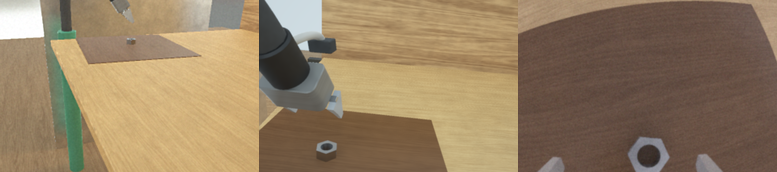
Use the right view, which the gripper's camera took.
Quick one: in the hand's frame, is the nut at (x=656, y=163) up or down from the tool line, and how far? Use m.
0.054 down

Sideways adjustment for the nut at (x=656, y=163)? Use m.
0.026 to the right

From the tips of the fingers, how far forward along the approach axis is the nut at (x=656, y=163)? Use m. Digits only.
0.055

